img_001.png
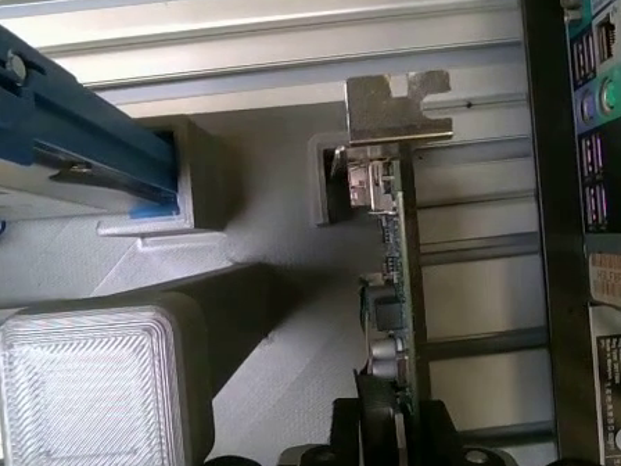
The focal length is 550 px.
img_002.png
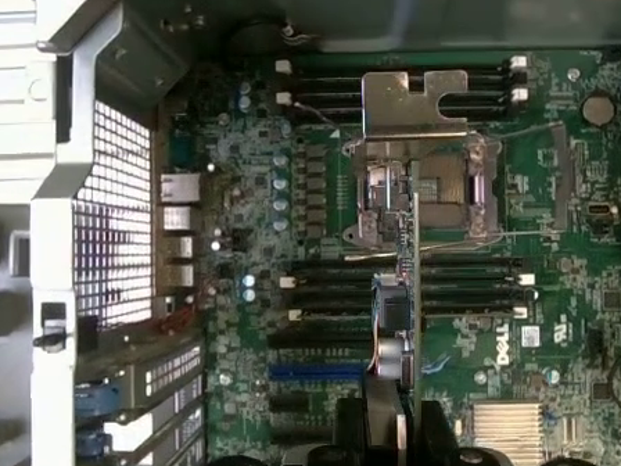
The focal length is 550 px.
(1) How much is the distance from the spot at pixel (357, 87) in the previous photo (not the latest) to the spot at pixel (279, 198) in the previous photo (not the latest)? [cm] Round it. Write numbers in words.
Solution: nine centimetres
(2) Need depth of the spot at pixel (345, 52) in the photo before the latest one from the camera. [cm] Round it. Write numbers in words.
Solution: twenty-two centimetres
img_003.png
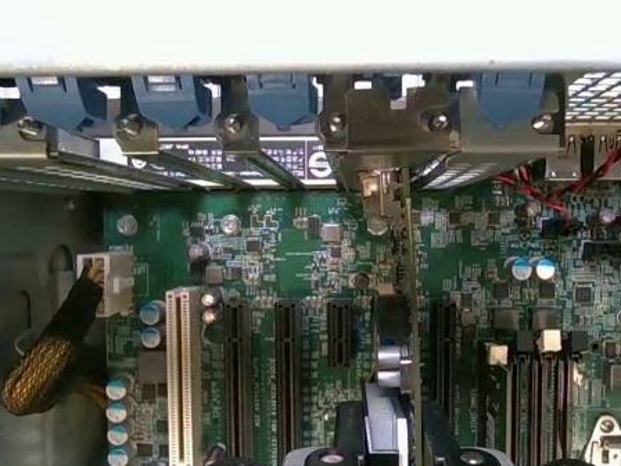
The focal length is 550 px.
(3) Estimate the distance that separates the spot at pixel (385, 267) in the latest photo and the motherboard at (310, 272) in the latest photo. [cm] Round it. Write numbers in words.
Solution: three centimetres
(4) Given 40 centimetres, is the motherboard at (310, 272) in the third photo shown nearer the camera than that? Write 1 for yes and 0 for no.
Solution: 1
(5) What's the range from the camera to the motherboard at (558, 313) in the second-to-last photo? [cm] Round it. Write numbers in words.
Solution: thirty-three centimetres
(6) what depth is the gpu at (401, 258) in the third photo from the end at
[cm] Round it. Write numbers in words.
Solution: fourteen centimetres
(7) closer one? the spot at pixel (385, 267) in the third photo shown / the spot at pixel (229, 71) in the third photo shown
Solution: the spot at pixel (229, 71) in the third photo shown
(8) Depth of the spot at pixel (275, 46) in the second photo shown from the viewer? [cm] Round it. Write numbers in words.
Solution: thirty-five centimetres
